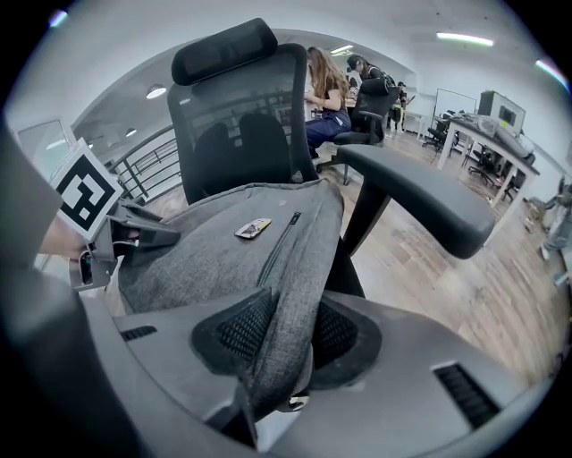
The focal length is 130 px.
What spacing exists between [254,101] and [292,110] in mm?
120

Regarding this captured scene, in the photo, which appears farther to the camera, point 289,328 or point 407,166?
point 407,166

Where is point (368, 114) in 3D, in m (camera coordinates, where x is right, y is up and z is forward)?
(0.596, 0.823, 0.750)

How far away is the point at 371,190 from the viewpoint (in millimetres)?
176

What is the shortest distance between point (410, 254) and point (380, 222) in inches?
12.18

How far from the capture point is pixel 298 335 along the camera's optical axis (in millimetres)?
83

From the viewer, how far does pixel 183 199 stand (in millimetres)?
1539

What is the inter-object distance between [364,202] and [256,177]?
32.8cm

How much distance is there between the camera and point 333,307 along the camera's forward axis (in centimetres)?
8.0

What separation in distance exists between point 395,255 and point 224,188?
959 millimetres

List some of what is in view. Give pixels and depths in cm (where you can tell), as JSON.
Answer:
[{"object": "backrest", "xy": [240, 116], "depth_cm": 33.0}, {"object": "armrest", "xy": [420, 198]}]

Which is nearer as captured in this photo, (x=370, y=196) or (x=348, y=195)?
(x=370, y=196)

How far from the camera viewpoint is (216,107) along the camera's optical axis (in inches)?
12.33

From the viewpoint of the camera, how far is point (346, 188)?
1219 millimetres

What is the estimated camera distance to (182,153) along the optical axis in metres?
0.356

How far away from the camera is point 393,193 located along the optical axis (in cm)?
10.0

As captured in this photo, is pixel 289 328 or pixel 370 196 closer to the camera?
pixel 289 328

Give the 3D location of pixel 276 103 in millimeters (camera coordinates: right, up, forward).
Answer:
(-35, 355, 313)
